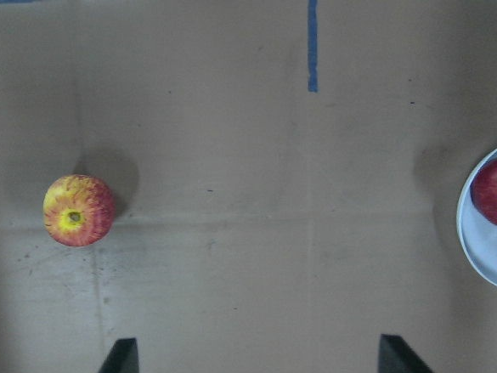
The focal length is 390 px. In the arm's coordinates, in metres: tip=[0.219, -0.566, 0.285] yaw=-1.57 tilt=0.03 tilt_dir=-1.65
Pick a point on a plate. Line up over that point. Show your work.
Plate: pixel (477, 233)
Spot straight below the gripper: (231, 229)
Error right in the image ≈ 0.279 m
Error up in the image ≈ -0.012 m
Image right, in the arm's axes = (cos(yaw), sin(yaw)) = (cos(-1.57), sin(-1.57)) = (0.001, -1.000)
Image up, in the arm's axes = (-sin(yaw), cos(yaw)) = (1.000, 0.001)
Move = error right · image right + error up · image up = 0.279 · (0.001, -1.000) + (-0.012) · (1.000, 0.001) = (-0.012, -0.279) m
Goal = tip + move = (0.219, -0.566) + (-0.012, -0.279) = (0.207, -0.845) m
Distance to move = √((-0.012)² + (-0.279)²) = 0.279 m
Lined up already (within 0.02 m)? 0.279 ≥ 0.02, so no
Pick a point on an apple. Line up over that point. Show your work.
Apple: pixel (78, 201)
Spot straight below the gripper: (231, 229)
Error right in the image ≈ -0.144 m
Error up in the image ≈ 0.042 m
Image right, in the arm's axes = (cos(yaw), sin(yaw)) = (cos(-1.57), sin(-1.57)) = (0.001, -1.000)
Image up, in the arm's axes = (-sin(yaw), cos(yaw)) = (1.000, 0.001)
Move = error right · image right + error up · image up = -0.144 · (0.001, -1.000) + 0.042 · (1.000, 0.001) = (0.042, 0.144) m
Goal = tip + move = (0.219, -0.566) + (0.042, 0.144) = (0.261, -0.422) m
Distance to move = √(0.042² + 0.144²) = 0.150 m
Lined up already (within 0.02 m)? 0.150 ≥ 0.02, so no
